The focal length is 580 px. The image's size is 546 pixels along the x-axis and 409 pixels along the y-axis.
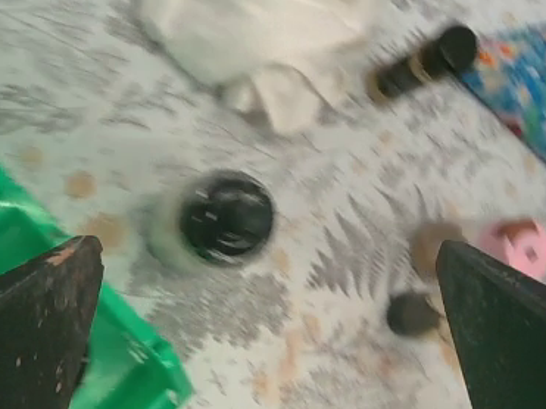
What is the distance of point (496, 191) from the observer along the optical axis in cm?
56.9

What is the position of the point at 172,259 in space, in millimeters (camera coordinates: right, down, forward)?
(-68, 37, 395)

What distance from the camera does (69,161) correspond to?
41.3 cm

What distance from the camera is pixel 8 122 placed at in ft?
1.310

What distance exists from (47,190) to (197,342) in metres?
0.155

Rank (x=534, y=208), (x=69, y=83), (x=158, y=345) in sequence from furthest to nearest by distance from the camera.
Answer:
(x=534, y=208)
(x=69, y=83)
(x=158, y=345)

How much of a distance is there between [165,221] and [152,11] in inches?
6.52

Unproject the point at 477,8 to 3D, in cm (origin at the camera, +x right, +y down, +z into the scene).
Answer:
(21.1, -20.3, 58.6)

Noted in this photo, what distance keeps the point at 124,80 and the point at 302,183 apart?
0.165 metres

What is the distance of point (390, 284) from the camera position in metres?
0.508

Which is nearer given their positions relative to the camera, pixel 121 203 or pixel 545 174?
pixel 121 203

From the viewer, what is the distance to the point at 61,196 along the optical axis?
1.340ft

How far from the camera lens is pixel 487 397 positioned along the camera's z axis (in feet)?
0.387

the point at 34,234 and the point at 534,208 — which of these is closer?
the point at 34,234

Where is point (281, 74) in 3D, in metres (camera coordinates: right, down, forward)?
(0.006, -0.097, 0.427)

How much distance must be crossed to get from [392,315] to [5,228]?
1.040 feet

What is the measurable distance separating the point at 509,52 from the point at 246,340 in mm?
390

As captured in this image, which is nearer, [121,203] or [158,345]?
[158,345]

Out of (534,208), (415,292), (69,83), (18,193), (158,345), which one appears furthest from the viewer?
(534,208)

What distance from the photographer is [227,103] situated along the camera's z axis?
0.465 m

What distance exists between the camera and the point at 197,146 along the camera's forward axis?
1.484ft

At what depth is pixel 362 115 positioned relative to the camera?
0.516 metres

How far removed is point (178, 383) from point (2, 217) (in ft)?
0.484
